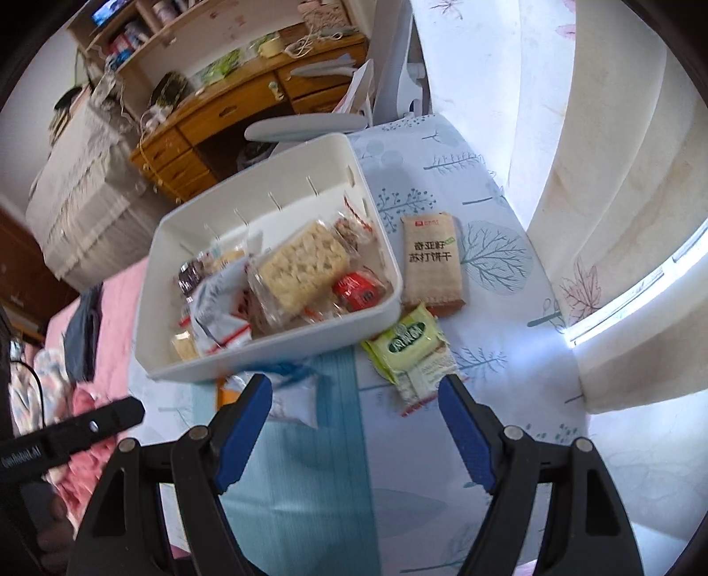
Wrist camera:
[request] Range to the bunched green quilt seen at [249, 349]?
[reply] I can't tell, because I don't see any bunched green quilt.
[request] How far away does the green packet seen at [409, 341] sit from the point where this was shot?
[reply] 9.1 inches or so.
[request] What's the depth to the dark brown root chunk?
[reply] I'd need a view that shows the dark brown root chunk, and this one doesn't.
